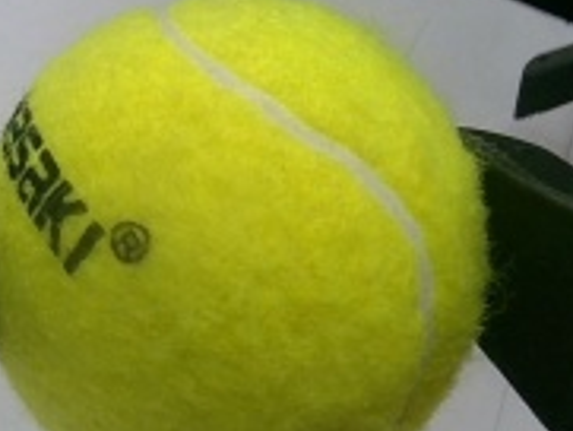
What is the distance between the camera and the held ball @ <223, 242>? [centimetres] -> 7.0 cm
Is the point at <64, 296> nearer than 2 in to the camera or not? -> No
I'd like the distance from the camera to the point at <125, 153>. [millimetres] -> 73 mm
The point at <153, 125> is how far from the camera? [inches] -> 2.9 in
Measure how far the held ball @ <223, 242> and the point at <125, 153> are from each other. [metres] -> 0.015 m
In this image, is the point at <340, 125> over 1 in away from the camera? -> Yes
